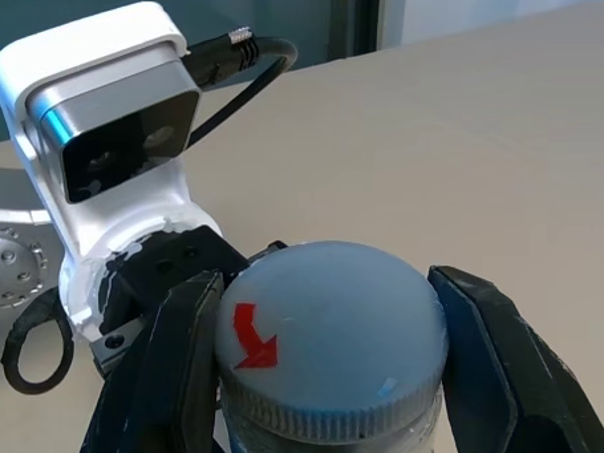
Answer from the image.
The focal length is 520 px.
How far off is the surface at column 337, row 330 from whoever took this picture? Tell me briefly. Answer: 10.7 cm.
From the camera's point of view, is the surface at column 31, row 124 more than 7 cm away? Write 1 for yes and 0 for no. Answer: 1
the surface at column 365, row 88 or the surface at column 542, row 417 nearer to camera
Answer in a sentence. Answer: That's the surface at column 542, row 417.
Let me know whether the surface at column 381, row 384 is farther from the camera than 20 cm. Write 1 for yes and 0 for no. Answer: 0
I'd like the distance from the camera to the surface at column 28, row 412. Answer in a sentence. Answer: The surface at column 28, row 412 sits about 34.1 cm away.
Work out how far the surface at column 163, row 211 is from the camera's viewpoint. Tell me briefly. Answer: About 20.4 cm.
